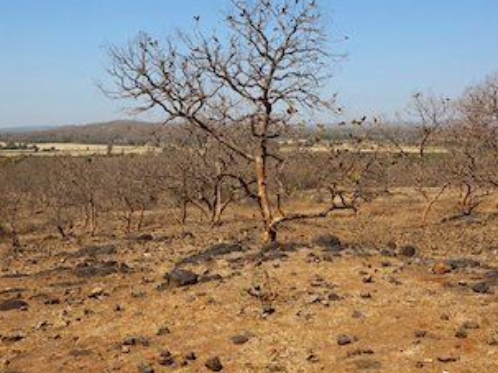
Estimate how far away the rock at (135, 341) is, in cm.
729.5
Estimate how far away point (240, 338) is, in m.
7.094
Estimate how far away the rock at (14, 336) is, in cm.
793.9
